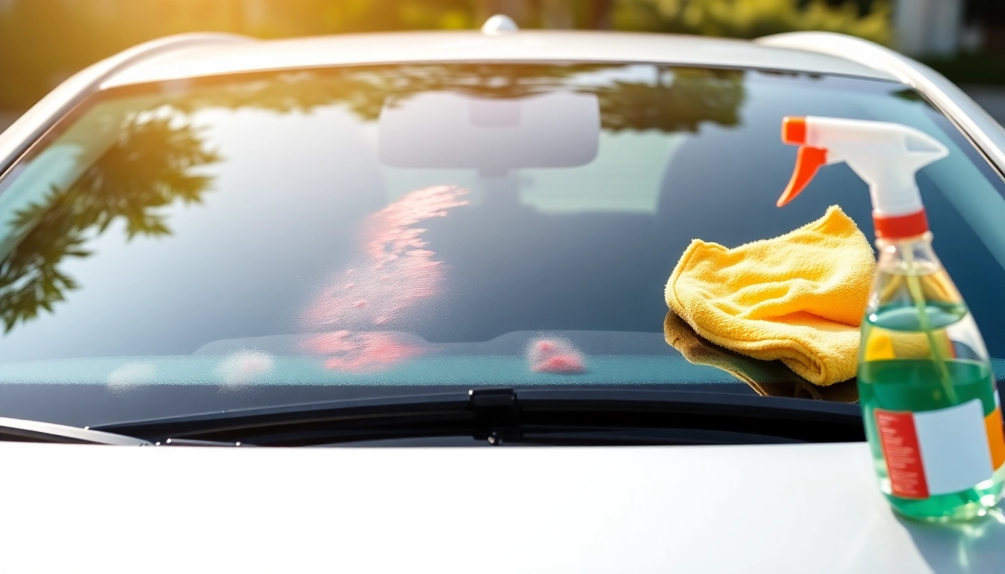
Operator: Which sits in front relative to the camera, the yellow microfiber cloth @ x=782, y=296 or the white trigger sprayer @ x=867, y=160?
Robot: white trigger sprayer
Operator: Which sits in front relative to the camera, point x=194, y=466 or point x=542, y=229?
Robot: point x=194, y=466
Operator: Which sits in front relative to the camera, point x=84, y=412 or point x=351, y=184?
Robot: point x=84, y=412
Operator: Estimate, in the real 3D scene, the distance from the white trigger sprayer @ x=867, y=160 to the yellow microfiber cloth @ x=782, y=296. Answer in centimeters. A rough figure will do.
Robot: 29
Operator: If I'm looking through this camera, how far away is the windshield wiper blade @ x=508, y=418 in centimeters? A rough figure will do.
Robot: 147
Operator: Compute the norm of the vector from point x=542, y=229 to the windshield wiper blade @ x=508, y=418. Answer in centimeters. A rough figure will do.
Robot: 31
